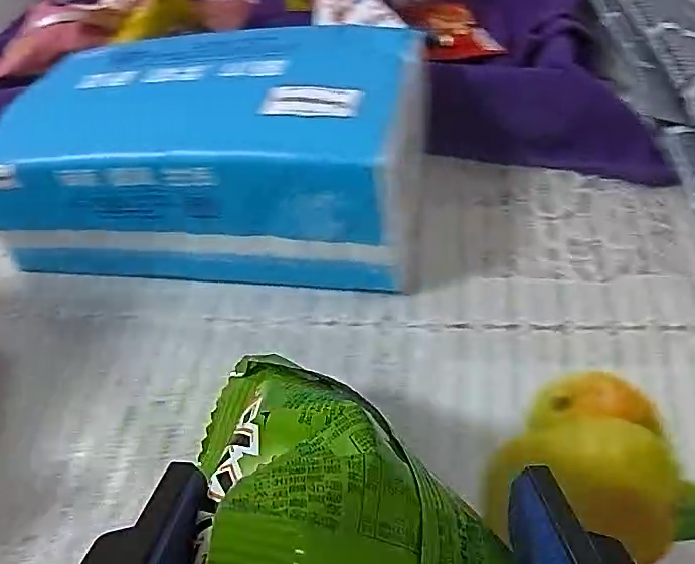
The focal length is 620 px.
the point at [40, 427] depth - 17.3 cm
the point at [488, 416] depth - 16.1 cm
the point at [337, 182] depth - 16.1 cm
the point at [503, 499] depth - 14.4 cm
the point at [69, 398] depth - 18.0 cm
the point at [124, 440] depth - 16.7 cm
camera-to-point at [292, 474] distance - 9.4 cm
